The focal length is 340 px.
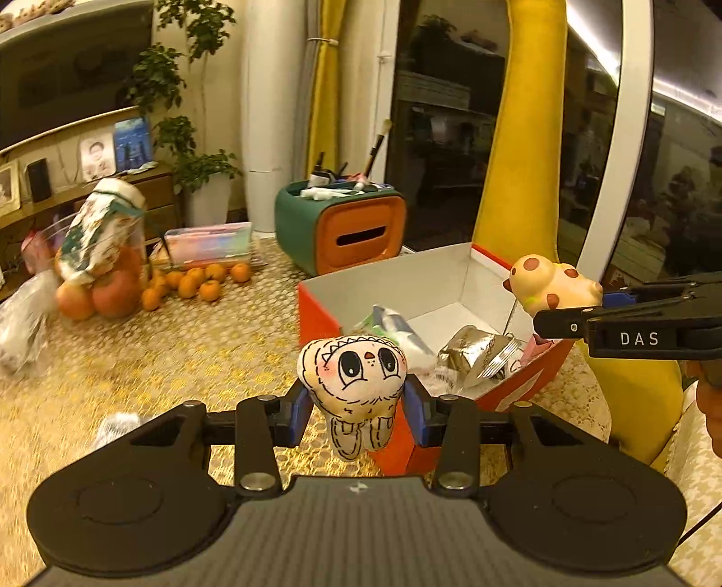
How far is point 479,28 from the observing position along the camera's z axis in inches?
61.65

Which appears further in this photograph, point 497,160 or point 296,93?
point 296,93

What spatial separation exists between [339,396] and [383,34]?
1651 millimetres

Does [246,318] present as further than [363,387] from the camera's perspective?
Yes

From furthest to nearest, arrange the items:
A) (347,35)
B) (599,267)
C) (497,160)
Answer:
1. (347,35)
2. (599,267)
3. (497,160)

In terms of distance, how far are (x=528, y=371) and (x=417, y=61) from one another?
1800mm

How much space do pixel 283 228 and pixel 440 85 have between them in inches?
65.99

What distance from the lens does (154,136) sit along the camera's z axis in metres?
1.416

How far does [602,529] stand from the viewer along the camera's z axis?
0.036 metres

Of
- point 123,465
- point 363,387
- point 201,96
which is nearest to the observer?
point 123,465

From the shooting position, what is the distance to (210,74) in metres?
1.326

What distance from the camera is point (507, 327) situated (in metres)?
0.457

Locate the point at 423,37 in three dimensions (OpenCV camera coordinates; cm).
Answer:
(36.0, -144.0, 141.3)

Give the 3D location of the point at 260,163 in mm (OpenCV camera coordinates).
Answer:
(-489, -689, 1557)

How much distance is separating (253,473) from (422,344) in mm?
293

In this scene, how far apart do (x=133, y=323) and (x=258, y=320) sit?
205 mm

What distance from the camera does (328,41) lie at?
120.3 cm

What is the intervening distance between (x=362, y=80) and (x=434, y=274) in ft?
4.354

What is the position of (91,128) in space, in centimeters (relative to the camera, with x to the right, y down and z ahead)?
(-139.4, -90.3, 118.0)

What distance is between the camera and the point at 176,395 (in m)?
0.343

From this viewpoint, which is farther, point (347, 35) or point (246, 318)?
point (347, 35)

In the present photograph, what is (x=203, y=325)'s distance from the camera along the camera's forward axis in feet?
1.480

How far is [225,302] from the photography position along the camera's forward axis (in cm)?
50.4
